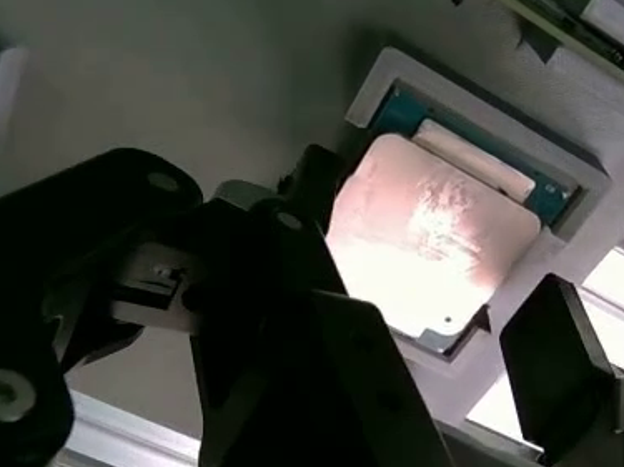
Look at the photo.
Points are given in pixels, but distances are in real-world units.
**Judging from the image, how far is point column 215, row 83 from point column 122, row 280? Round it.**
6 cm

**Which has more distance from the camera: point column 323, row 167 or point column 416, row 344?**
Point column 416, row 344

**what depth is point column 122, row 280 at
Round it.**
10 cm

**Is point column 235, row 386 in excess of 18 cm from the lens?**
No

